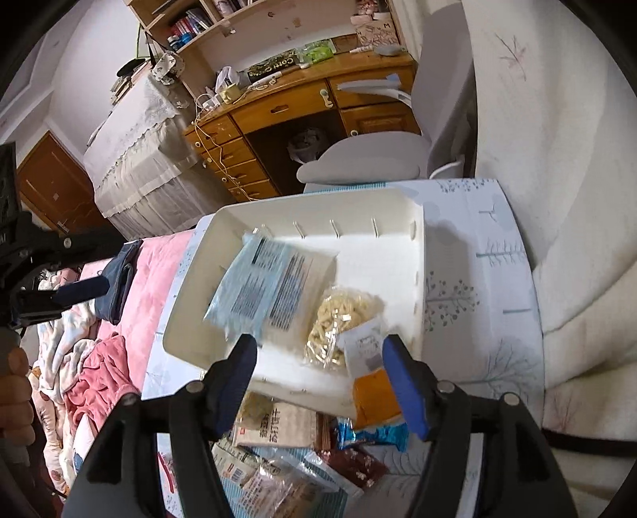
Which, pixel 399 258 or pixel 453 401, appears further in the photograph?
pixel 399 258

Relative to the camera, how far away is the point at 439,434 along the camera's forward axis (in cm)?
5.4

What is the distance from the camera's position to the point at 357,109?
83.7cm

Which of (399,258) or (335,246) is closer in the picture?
(399,258)

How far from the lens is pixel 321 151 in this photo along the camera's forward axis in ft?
4.606

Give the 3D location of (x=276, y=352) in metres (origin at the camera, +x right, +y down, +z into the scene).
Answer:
(-0.057, 0.104, 0.313)

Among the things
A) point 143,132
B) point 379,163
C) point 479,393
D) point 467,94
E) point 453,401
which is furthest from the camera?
point 143,132

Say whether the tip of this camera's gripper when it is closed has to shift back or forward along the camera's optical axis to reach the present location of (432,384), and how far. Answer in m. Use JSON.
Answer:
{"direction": "back", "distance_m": 0.052}

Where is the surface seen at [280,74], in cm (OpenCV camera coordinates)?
(-19.0, -95.8, 87.3)

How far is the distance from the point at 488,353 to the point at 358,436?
175 millimetres

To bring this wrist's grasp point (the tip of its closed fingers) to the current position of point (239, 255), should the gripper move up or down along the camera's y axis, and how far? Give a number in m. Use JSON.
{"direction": "up", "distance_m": 0.061}

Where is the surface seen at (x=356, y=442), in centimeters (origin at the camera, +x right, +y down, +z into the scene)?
(3.8, 17.7, 21.1)

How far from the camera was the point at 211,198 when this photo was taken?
1.406 m

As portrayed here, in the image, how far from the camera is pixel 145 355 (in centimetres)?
58.7

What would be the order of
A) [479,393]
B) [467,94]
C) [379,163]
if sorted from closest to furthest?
1. [479,393]
2. [467,94]
3. [379,163]

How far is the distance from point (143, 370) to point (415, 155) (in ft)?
3.578

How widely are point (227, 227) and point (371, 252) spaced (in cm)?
24.2

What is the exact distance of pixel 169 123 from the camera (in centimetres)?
102.6

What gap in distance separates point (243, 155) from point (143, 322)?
37.70 inches

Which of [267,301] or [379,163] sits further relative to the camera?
[379,163]

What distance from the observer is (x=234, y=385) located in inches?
3.31

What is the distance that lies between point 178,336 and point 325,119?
4.983 feet

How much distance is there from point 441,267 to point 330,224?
0.552 feet

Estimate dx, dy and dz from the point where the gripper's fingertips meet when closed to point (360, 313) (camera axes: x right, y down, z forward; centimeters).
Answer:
(4.5, 0.9, 14.4)

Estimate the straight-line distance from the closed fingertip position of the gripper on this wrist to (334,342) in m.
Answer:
0.143

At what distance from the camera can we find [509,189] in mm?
294

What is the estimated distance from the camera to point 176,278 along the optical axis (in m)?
0.481
